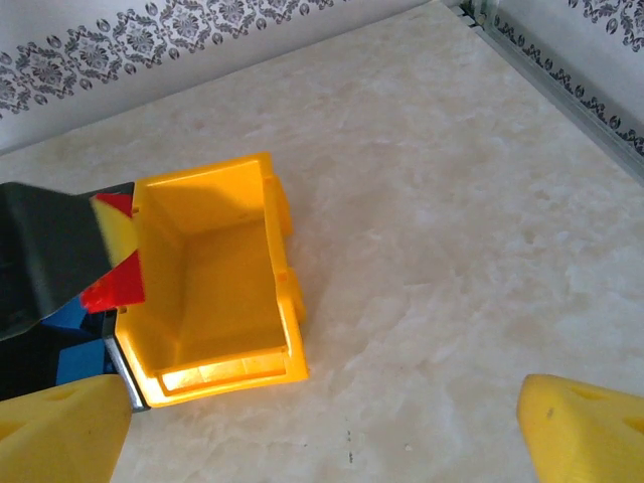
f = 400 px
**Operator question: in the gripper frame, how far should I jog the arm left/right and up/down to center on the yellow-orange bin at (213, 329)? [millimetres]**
left by 92, then down by 139

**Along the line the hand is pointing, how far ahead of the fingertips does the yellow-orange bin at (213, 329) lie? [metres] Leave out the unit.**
0.20

